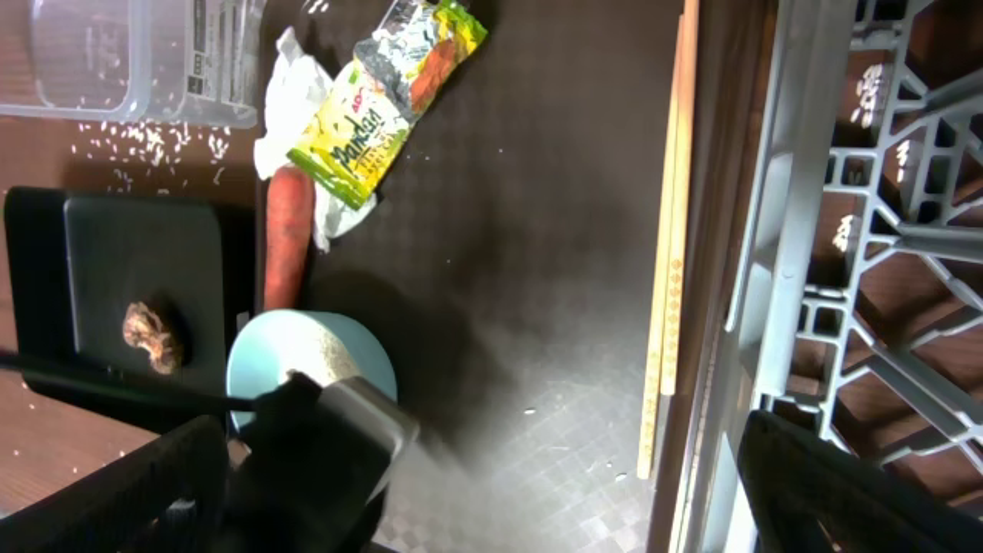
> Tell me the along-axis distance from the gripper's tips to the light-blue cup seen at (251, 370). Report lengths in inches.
7.4
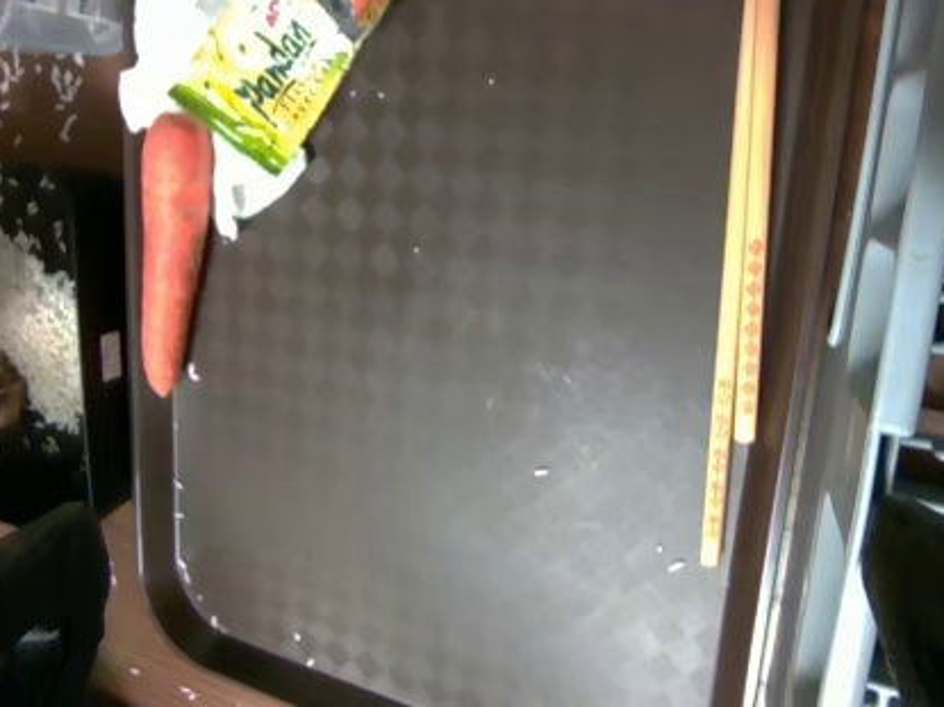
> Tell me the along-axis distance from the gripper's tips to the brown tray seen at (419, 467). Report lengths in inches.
7.4
